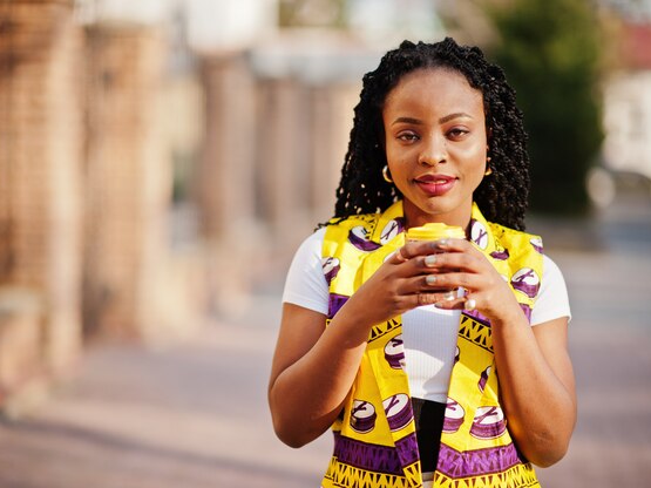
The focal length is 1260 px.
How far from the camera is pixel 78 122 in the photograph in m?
11.0

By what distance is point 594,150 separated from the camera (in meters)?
26.7

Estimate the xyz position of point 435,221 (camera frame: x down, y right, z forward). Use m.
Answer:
(-0.04, 0.21, 2.38)

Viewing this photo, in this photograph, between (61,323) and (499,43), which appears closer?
(61,323)

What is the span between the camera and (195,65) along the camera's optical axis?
17414 mm

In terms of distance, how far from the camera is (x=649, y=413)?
896cm

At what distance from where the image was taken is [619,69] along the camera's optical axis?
34.6 m

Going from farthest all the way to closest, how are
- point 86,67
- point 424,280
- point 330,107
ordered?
point 330,107 → point 86,67 → point 424,280

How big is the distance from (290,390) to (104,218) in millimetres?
10468

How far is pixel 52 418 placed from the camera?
8.58 m

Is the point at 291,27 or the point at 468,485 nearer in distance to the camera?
the point at 468,485

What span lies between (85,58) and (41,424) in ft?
16.3

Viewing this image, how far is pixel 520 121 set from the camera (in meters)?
2.54

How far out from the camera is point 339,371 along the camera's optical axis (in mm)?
2211

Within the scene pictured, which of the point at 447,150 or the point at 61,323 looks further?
the point at 61,323

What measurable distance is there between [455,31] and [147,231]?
2389 centimetres

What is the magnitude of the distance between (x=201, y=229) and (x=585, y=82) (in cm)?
1135

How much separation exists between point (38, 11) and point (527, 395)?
7.80 meters

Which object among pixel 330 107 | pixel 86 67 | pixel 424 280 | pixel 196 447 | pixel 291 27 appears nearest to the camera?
pixel 424 280

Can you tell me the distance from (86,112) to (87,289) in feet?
5.79

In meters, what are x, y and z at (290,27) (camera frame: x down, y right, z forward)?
(-10.79, -1.76, 62.71)

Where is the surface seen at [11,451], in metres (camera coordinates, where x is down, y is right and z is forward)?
(1.22, -1.86, 7.43)

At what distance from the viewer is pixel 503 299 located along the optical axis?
2138 mm
